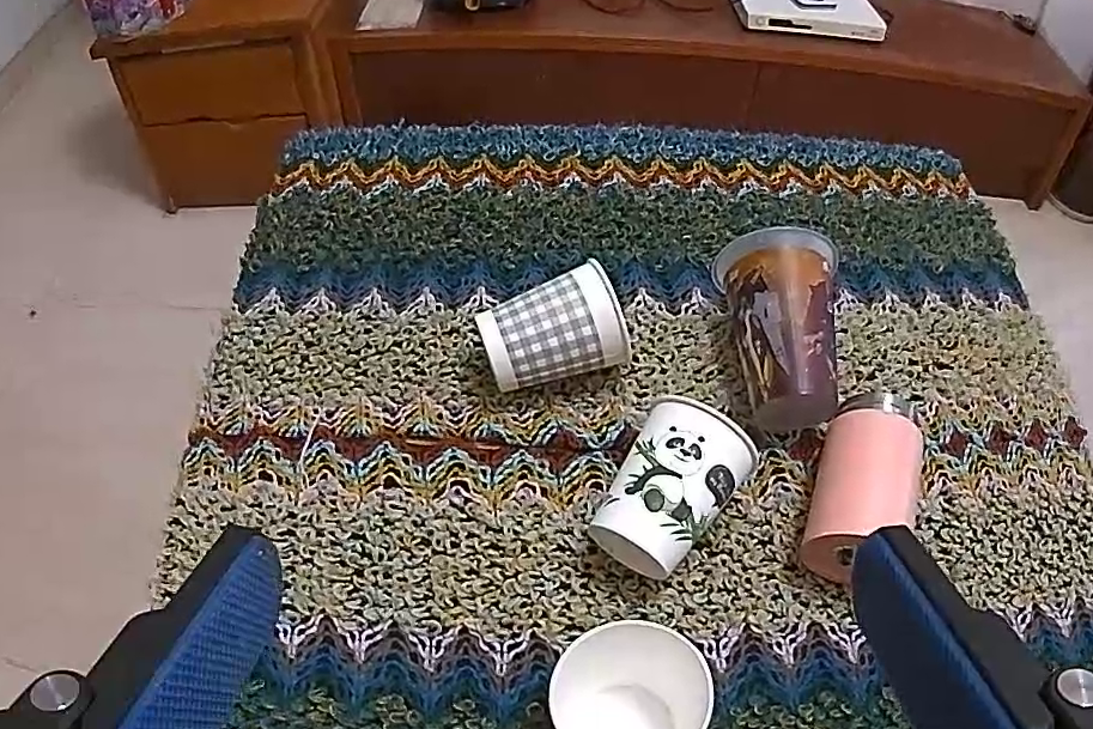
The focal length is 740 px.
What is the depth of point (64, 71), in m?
1.98
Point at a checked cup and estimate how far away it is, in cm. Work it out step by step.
Pixel: (554, 327)
Opposite edges: (486, 352), (620, 309)
Span in the image = √((620 − 486)² + (352 − 309)²) = 141 px
Real span ≈ 8.6 cm
Depth = focal length × real span / span in the image = 740 × 8.6 / 141 = 45.1 cm
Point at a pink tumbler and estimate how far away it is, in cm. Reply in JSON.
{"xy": [863, 485], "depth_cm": 38.0}
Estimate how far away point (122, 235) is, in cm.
149.3
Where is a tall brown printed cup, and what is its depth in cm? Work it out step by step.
Pixel: (782, 327)
Opposite edges: (766, 229), (814, 426)
Span in the image = √((814 − 766)² + (426 − 229)²) = 203 px
Real span ≈ 13.2 cm
Depth = focal length × real span / span in the image = 740 × 13.2 / 203 = 48.1 cm
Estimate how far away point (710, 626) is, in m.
0.39
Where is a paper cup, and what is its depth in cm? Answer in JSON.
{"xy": [632, 698], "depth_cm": 30.7}
